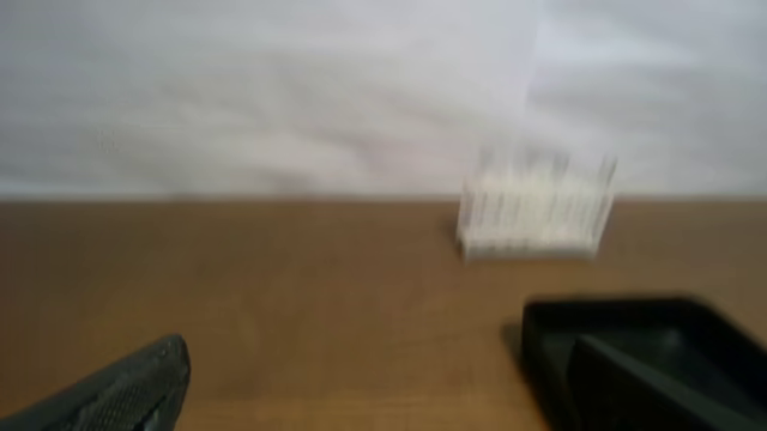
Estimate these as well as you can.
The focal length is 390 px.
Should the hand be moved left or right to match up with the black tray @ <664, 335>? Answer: Right
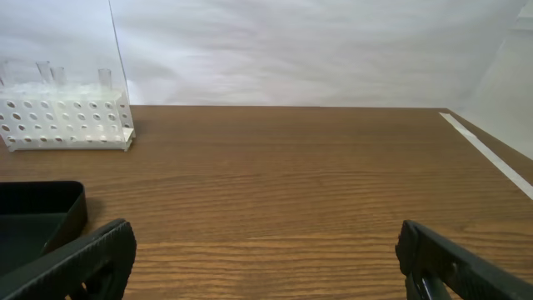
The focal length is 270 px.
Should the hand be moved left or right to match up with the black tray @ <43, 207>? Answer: Left
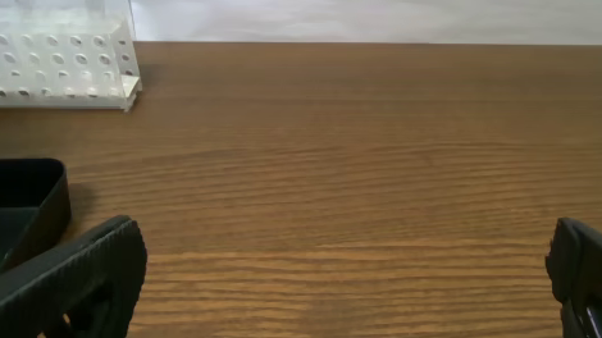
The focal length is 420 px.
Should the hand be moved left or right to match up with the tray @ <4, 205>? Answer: Left
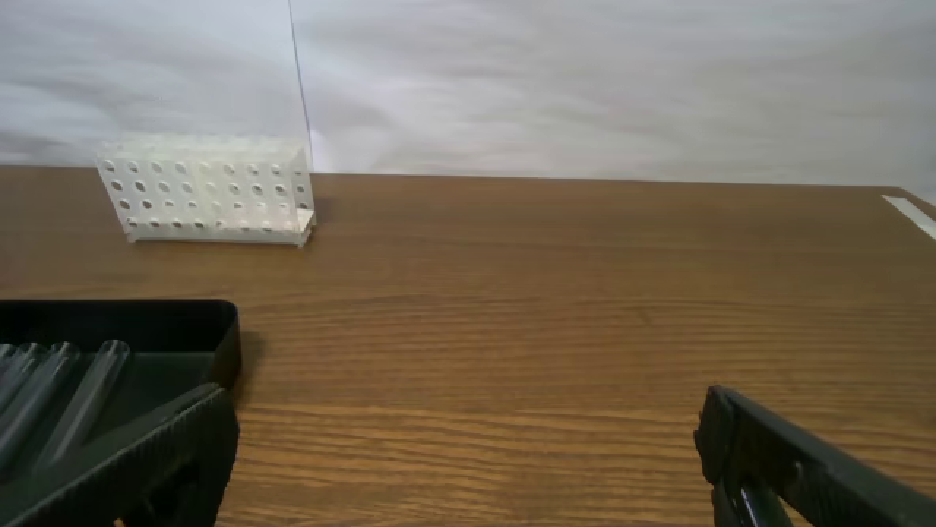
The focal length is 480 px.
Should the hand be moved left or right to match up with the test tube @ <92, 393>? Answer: Left
